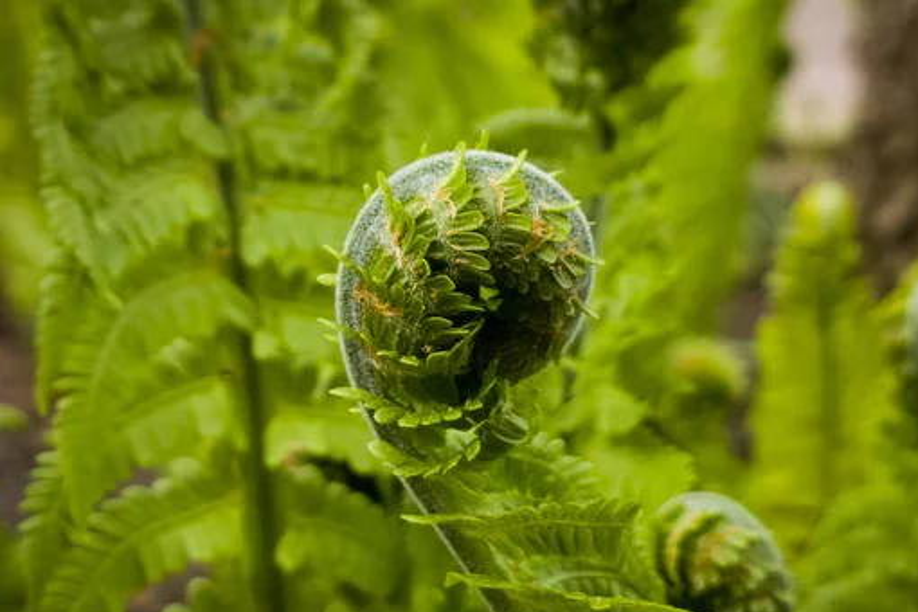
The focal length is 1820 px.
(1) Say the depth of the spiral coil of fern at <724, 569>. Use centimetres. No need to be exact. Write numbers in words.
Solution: thirty-one centimetres
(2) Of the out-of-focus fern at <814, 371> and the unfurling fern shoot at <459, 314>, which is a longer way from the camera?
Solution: the out-of-focus fern
